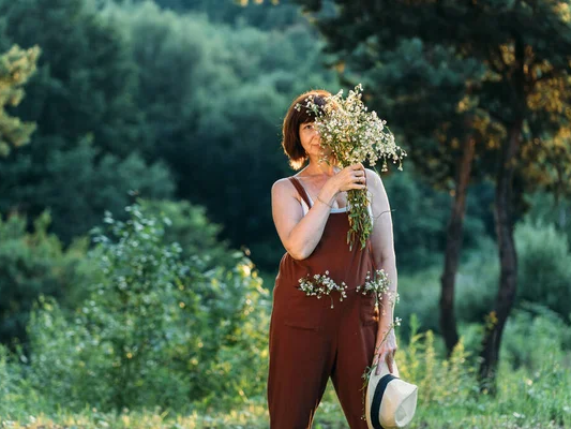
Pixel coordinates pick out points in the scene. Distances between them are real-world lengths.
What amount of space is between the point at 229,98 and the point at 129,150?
18.3 ft

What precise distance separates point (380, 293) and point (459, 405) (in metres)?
2.86

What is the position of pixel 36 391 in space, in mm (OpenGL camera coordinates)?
(-2368, -1690, -8688)

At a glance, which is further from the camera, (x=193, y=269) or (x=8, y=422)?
(x=193, y=269)

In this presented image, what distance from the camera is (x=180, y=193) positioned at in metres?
38.4

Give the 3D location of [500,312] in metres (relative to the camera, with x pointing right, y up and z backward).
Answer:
(2.78, -1.27, -11.81)

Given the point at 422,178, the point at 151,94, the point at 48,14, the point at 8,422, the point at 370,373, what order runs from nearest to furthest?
the point at 370,373 < the point at 8,422 < the point at 422,178 < the point at 48,14 < the point at 151,94

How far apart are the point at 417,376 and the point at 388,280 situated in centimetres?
343

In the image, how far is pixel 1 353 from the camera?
8787 mm

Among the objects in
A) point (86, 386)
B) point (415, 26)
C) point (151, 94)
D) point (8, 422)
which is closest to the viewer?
point (8, 422)

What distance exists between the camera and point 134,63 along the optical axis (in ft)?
115

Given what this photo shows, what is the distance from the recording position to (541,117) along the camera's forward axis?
39.0 ft

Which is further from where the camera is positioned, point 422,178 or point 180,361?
point 422,178

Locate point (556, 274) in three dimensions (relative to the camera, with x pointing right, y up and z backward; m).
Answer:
(6.63, -1.45, -22.37)

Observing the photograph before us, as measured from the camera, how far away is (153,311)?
845 cm

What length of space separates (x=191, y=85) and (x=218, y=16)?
1097cm

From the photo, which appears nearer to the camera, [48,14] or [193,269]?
[193,269]

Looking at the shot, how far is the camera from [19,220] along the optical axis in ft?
72.7

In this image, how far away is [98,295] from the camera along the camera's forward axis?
8.61 meters

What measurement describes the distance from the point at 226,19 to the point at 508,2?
40.8 m

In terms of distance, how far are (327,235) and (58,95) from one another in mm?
29788

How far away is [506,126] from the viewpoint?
1181cm

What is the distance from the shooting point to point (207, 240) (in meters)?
31.0
